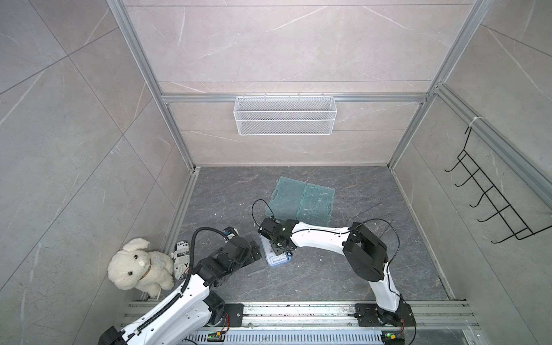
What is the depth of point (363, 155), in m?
1.21
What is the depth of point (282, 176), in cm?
117.2
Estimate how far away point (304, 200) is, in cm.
107.0
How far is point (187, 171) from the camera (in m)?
1.26
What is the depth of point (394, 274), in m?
0.85
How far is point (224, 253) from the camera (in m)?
0.62
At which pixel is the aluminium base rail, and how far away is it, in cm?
(257, 315), 76.5 cm
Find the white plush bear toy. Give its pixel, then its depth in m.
(155, 272), 0.762 m
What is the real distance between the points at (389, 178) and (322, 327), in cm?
84.2
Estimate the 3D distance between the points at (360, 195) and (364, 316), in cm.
55.5
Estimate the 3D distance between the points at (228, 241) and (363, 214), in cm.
69.5
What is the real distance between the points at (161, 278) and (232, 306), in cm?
28.3
